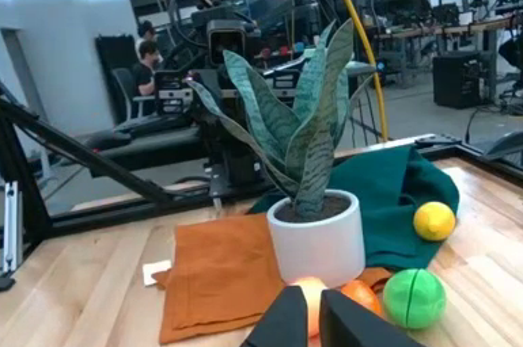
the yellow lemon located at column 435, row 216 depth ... 48.5 cm
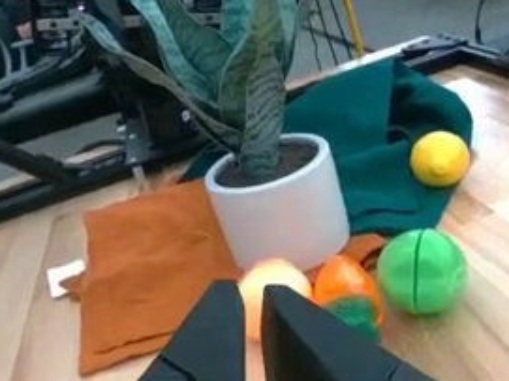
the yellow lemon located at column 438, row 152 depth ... 47.6 cm
